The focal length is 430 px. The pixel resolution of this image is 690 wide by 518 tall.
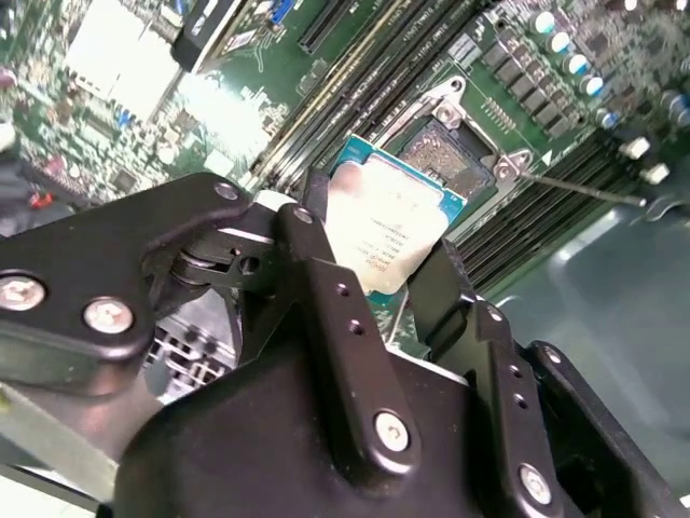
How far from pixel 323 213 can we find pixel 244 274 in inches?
1.18

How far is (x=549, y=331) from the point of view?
0.764ft

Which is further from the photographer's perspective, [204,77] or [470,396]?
[204,77]

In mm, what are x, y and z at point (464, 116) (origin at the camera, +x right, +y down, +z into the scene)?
(61, -71, 217)

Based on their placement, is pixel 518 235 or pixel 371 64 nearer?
pixel 371 64

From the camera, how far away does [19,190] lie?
244 millimetres

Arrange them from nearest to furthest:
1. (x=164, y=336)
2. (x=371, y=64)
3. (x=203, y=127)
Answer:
(x=371, y=64) → (x=203, y=127) → (x=164, y=336)

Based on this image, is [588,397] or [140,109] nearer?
[588,397]

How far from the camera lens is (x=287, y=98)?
219mm

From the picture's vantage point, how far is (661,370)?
17.6 centimetres

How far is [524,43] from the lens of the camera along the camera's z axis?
0.665 ft

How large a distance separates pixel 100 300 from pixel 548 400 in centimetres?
10.0

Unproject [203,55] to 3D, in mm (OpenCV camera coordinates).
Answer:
(-48, -69, 146)

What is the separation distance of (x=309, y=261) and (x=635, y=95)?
0.214 m

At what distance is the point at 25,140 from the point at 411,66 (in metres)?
0.213

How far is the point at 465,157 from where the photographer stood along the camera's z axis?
23.0 cm

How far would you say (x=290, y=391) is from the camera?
0.068 m

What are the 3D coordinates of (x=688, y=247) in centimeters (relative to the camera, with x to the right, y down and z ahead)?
(16.4, -0.4, 20.1)

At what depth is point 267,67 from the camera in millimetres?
212

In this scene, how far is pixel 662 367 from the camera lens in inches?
6.96

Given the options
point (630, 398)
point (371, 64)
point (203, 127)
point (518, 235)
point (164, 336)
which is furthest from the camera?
point (164, 336)

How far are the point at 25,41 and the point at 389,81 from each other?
180mm

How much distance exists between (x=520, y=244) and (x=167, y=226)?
22.4 centimetres
